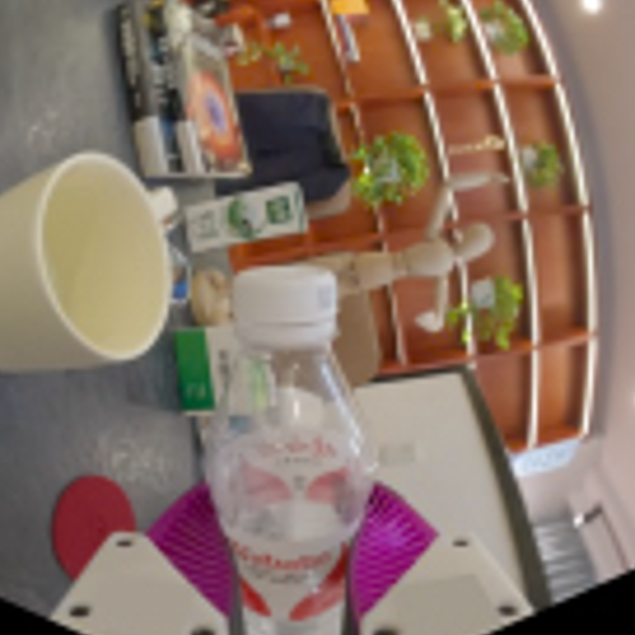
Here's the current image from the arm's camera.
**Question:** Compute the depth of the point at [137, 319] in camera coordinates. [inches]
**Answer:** It's 7.2 in away.

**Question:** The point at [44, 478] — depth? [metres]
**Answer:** The point at [44, 478] sits about 0.198 m away.

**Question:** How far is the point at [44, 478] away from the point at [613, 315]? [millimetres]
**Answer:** That's roughly 2879 mm.

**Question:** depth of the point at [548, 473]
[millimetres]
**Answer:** That's 2452 mm.

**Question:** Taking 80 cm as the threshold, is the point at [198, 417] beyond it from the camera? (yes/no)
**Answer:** no

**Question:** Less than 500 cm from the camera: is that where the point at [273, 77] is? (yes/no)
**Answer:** yes

